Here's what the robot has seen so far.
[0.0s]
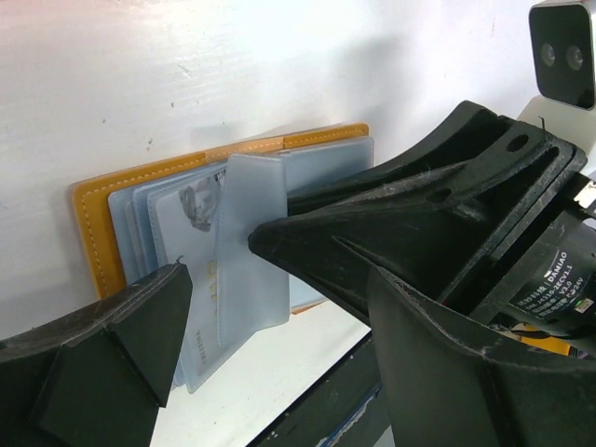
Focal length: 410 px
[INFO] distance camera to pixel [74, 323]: 3.4 inches
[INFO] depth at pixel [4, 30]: 4.5 inches
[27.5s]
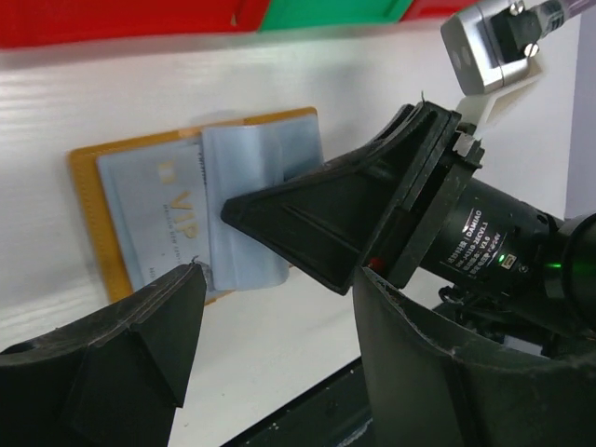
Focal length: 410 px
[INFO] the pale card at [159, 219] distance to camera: 8.5 inches
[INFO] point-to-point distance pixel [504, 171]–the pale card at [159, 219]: 17.2 inches
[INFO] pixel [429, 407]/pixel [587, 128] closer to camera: pixel [429, 407]
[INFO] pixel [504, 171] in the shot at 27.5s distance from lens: 19.6 inches
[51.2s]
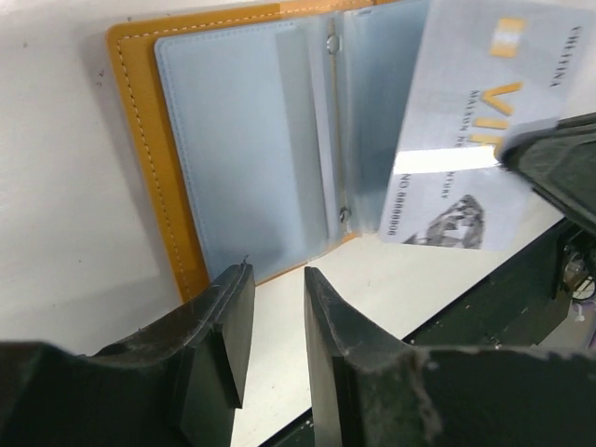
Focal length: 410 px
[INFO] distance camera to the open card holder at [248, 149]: 5.8 inches
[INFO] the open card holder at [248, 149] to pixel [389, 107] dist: 2.6 inches
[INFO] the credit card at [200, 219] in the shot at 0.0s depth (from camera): 6.5 inches
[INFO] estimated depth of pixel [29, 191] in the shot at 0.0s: 5.1 inches
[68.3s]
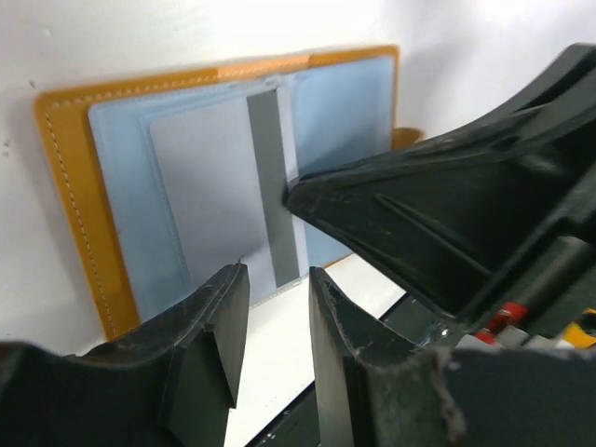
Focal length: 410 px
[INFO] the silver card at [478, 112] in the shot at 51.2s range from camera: 5.2 inches
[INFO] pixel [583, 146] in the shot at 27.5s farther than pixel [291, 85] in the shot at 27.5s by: 15.5 inches
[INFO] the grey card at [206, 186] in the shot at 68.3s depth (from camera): 5.8 inches
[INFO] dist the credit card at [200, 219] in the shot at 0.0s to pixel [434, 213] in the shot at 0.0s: 3.7 inches
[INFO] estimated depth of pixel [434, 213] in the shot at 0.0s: 6.3 inches
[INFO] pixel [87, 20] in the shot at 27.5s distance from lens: 6.1 inches
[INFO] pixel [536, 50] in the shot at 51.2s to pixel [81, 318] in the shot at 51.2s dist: 6.6 inches
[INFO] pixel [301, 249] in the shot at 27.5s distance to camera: 8.2 inches
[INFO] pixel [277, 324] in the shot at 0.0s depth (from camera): 8.5 inches
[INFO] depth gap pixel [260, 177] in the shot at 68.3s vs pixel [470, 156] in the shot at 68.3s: 1.1 inches
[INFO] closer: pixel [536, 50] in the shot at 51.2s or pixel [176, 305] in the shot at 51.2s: pixel [536, 50] in the shot at 51.2s
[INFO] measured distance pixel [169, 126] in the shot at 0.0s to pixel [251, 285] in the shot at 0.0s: 3.3 inches
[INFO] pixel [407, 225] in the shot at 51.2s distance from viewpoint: 5.9 inches
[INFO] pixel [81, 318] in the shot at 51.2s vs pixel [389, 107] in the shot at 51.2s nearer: pixel [81, 318] in the shot at 51.2s
